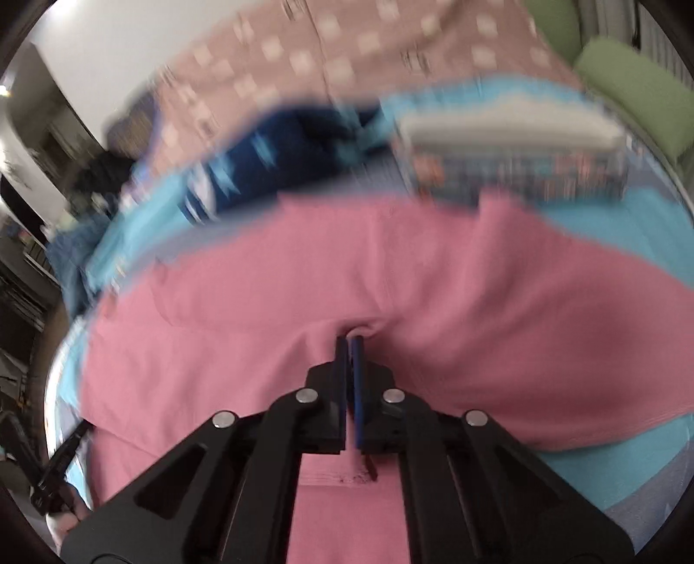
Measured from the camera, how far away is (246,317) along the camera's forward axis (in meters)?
0.177

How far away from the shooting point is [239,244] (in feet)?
0.749

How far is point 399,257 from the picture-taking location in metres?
0.159

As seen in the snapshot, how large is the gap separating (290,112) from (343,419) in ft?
0.851

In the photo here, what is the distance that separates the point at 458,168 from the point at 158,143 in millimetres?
1162

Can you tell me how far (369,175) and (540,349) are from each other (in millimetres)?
235

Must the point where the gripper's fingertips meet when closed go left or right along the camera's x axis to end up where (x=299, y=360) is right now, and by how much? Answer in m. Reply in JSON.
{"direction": "left", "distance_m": 0.028}

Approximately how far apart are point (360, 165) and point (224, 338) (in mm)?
240

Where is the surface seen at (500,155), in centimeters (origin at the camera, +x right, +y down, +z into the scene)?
(10.9, -8.5, 15.3)

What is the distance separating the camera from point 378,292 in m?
0.153

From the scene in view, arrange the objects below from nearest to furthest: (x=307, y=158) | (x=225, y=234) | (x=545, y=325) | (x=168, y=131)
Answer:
(x=545, y=325) < (x=307, y=158) < (x=225, y=234) < (x=168, y=131)

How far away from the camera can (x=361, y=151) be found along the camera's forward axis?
306 millimetres

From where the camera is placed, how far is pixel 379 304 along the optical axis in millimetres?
149

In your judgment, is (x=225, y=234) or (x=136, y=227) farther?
(x=136, y=227)

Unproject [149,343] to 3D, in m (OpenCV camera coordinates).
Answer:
(-0.190, 0.066, 0.198)

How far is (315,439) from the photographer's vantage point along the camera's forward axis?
0.067 meters

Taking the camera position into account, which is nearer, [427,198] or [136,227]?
[427,198]

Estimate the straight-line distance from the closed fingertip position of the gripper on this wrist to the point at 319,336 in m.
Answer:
0.020

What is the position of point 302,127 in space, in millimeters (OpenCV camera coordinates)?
(-45, -149, 238)

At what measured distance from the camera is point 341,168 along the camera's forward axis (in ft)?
0.929

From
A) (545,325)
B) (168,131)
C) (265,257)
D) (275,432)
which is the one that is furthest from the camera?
(168,131)

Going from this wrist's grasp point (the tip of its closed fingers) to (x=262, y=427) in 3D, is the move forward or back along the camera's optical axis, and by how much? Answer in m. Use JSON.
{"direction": "back", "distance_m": 0.065}

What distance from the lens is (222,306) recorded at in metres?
0.191

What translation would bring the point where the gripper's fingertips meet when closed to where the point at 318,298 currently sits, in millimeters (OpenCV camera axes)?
(-19, -22, 35)

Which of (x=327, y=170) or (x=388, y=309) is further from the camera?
(x=327, y=170)

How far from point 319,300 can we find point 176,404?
138 mm

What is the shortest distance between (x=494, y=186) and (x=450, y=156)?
0.120 ft
